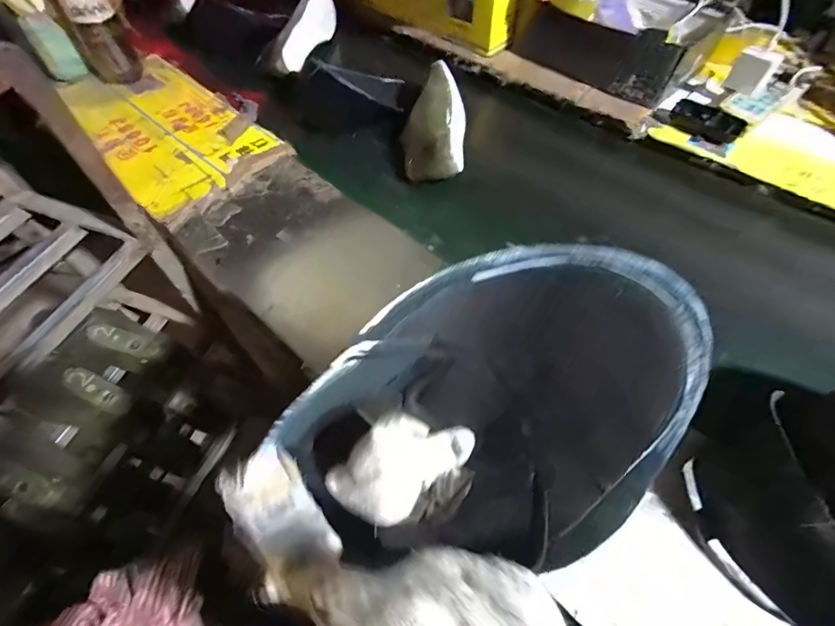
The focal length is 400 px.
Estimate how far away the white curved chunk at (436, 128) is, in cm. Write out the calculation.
Endpoints: (435, 60), (435, 180)
Real size ≈ 19.8 cm
Apparent size = 180 - 60 = 120 px
Depth = focal length * real size / apparent size = 400 * 19.8 / 120 = 66.0 cm
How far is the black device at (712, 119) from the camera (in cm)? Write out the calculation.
Endpoints: (671, 108), (740, 135)
Real size ≈ 12.1 cm
Apparent size = sqrt((740 - 671)^2 + (135 - 108)^2) = 74 px
Depth = focal length * real size / apparent size = 400 * 12.1 / 74 = 65.4 cm
